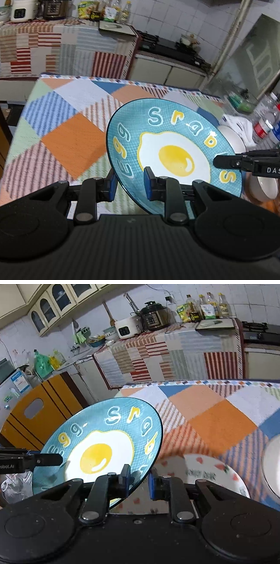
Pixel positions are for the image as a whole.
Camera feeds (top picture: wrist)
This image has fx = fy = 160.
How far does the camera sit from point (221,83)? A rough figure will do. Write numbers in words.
One hundred six centimetres.
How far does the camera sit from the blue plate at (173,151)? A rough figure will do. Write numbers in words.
Twenty-one centimetres.
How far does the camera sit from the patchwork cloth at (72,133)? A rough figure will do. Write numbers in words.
Thirty-three centimetres.
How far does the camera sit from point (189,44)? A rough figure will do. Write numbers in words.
One hundred twenty-seven centimetres.
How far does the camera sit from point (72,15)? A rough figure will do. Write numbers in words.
One hundred two centimetres.
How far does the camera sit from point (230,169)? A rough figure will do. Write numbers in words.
Eighteen centimetres.
